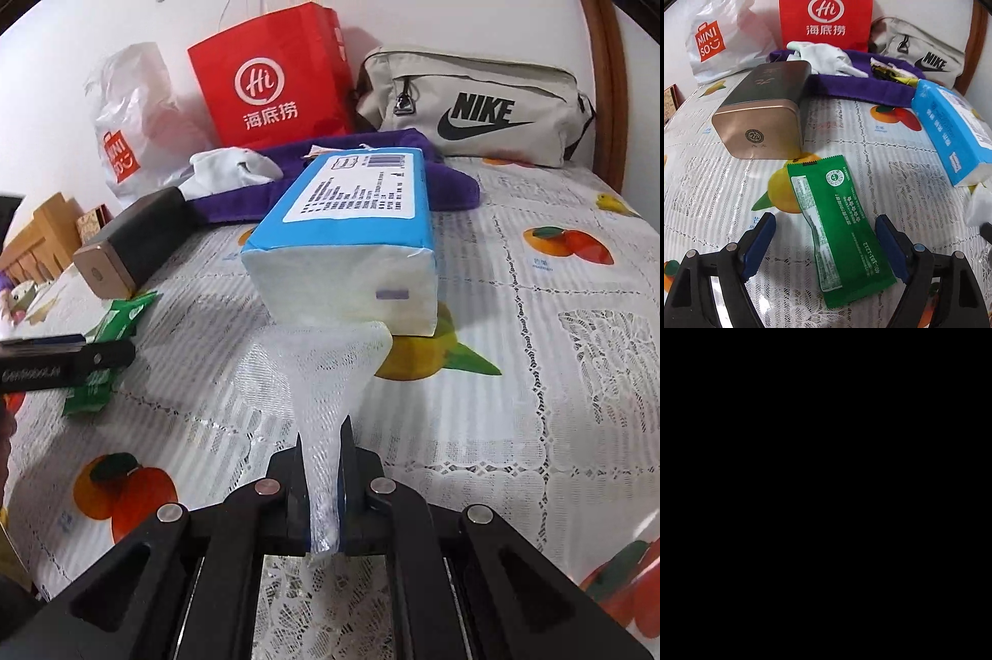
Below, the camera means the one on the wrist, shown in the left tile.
quick q: the point at (449, 395) farther from cam than the packet @ (122, 318)? Reply YES or NO. NO
Estimate the camera's range to the blue tissue pack @ (354, 223). A rough figure will do. It's roughly 13 cm from the lens.
Is the camera closer to the point at (337, 117) than to the point at (282, 548)? Reply YES or NO. NO
Which of the two, the point at (389, 498) or the point at (176, 390), is further from the camera? The point at (176, 390) is deeper.
